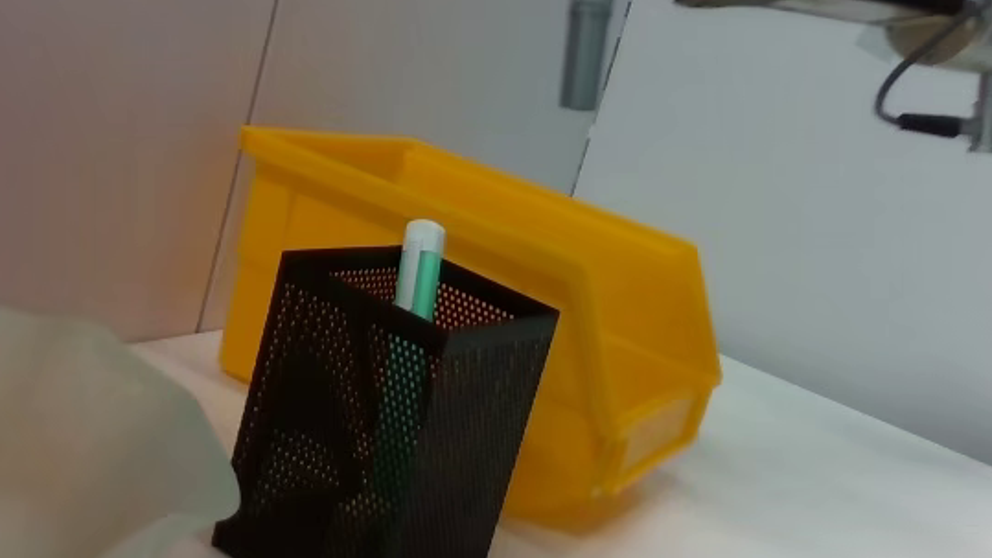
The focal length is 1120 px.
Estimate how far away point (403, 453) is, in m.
0.354
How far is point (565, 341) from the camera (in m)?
0.457
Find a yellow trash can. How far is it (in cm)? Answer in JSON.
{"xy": [630, 376], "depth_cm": 57.2}
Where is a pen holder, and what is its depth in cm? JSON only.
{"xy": [385, 418], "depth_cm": 35.7}
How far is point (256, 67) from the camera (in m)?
0.559
